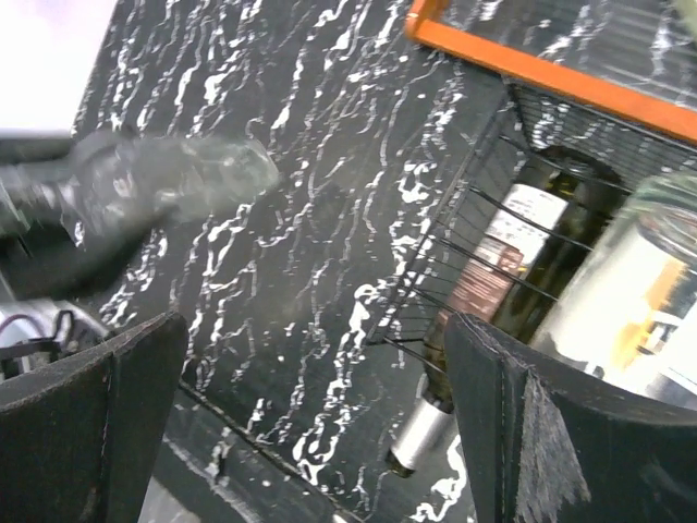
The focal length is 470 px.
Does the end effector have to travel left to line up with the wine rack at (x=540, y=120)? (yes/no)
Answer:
No.
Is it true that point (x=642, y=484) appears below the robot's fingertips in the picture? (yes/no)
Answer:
Yes.
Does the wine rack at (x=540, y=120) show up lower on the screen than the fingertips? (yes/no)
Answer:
No.
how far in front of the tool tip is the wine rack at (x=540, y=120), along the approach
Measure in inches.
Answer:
11.4 in.
